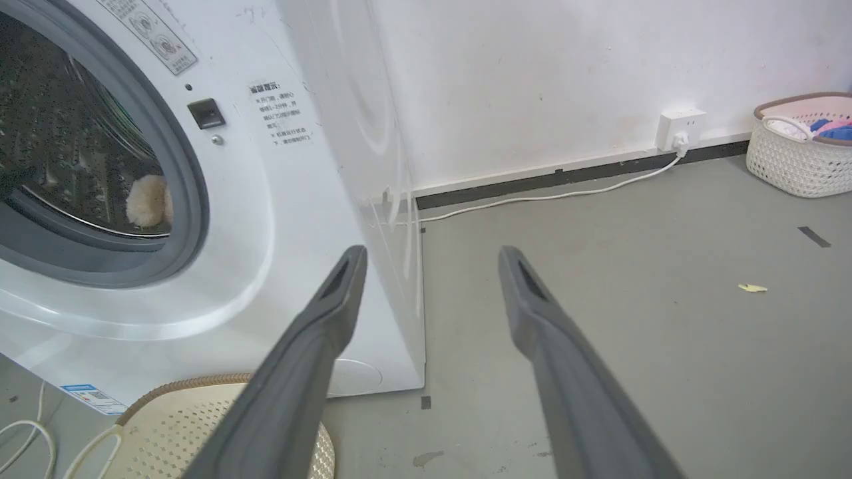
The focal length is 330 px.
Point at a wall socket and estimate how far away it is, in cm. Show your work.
Position in the image: (678, 126)
Edge pixels: (657, 125), (701, 134)
Size in the image = √((701 - 657)² + (134 - 125)²) = 45 px
Physical size ≈ 11.0 cm
Depth = focal length × physical size / size in the image = 330 × 11.0 / 45 = 80.7 cm
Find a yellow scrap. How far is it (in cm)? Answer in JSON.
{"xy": [751, 287], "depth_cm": 56.2}
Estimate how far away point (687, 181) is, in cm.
81.1
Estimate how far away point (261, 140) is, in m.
0.256
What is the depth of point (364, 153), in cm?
36.5
